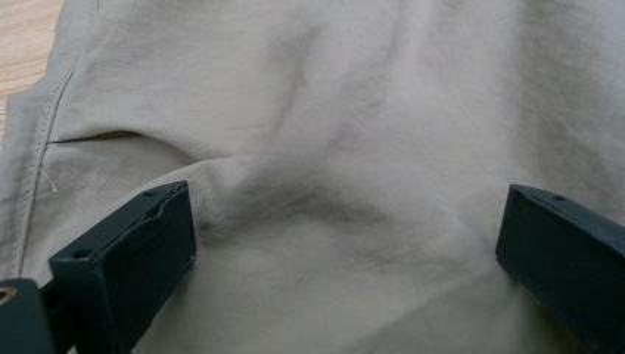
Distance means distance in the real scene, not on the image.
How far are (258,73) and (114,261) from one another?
86 mm

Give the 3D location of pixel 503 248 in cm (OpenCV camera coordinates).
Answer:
(5.1, 1.9, 8.5)

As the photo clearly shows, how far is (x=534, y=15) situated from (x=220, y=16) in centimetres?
13.9

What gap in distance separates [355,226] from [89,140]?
9.0 cm

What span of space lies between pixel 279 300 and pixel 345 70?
0.079 meters

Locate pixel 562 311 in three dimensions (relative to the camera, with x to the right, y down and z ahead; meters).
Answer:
(0.055, 0.030, 0.070)

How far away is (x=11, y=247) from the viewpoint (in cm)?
9.1

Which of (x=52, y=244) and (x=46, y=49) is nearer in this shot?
(x=52, y=244)

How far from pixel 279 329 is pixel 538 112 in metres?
0.118

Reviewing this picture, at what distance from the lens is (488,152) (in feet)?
0.333

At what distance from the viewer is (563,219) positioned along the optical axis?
69 mm

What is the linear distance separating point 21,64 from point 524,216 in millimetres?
190

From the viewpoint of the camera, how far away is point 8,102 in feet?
0.362

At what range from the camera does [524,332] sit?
81mm

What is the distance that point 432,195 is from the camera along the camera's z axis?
95mm

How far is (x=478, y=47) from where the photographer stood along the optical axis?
138 millimetres

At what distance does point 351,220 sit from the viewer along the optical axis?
9.4 centimetres

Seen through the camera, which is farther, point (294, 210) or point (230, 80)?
point (230, 80)

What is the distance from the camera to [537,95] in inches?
4.94

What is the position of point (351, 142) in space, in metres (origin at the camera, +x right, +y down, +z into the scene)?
(0.012, -0.011, 0.101)

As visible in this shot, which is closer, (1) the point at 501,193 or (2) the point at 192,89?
(1) the point at 501,193
